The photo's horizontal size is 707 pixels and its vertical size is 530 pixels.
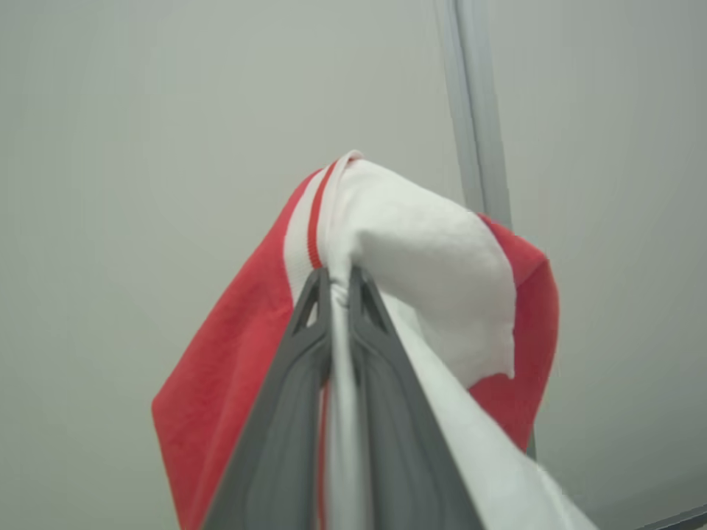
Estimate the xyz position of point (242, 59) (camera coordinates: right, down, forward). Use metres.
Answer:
(-0.133, -0.246, 0.420)

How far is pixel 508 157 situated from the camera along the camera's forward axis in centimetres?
48.4

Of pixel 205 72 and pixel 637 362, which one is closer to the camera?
pixel 205 72

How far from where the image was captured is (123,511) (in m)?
0.457

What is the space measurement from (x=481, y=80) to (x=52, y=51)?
518mm

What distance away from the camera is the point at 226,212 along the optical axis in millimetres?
437

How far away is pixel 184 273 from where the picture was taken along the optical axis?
0.437 metres

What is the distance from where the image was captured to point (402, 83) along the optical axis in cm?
45.3

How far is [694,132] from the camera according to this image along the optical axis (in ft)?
1.733

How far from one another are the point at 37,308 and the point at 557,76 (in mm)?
730

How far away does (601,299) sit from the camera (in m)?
0.541

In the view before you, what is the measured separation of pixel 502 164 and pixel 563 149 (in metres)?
0.096

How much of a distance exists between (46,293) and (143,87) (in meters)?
0.270

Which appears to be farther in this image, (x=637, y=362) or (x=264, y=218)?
(x=637, y=362)

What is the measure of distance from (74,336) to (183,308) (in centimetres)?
13.4

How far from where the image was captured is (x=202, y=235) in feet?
1.428

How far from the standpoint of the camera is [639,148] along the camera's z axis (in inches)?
20.35

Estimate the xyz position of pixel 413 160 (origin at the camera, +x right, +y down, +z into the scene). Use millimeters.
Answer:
(79, -135, 465)

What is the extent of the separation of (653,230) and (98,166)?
30.55 inches

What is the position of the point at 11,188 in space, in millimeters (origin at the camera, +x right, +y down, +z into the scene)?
(-397, -88, 396)

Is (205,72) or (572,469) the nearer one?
(205,72)
